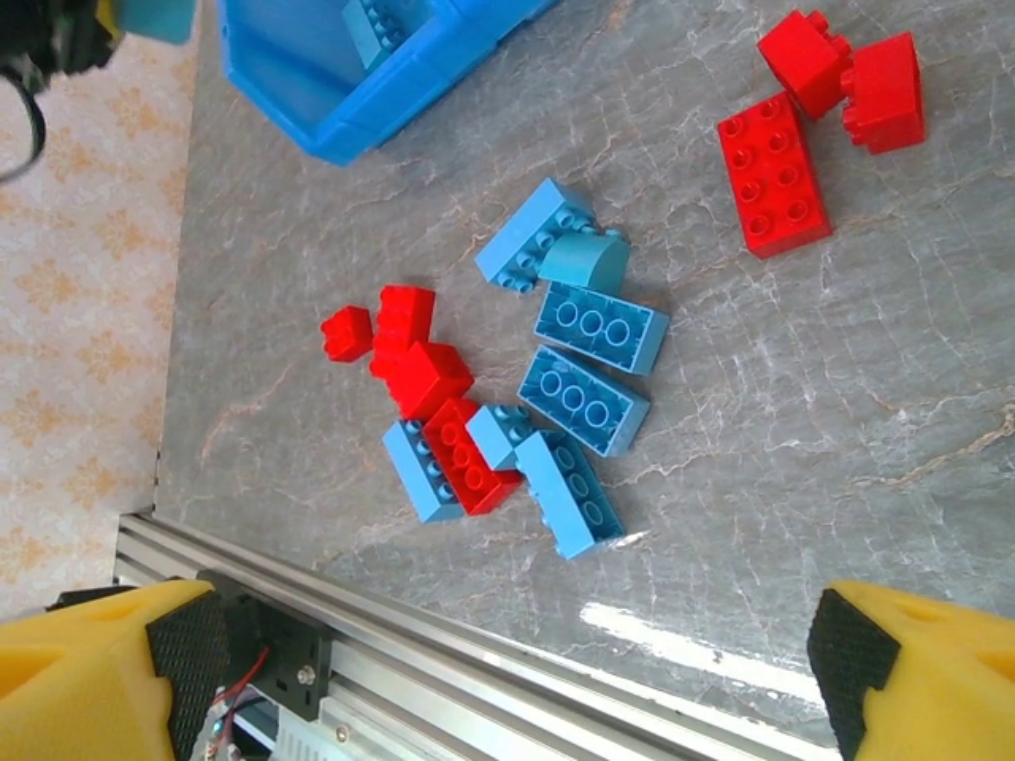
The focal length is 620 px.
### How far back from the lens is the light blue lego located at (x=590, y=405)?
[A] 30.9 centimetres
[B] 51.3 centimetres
[A]

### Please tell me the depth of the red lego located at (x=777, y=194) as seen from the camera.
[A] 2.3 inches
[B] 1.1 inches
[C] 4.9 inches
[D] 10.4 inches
[D]

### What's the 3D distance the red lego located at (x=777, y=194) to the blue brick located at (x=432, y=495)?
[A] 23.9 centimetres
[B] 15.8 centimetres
[A]

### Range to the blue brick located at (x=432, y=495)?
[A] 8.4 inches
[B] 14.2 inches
[B]

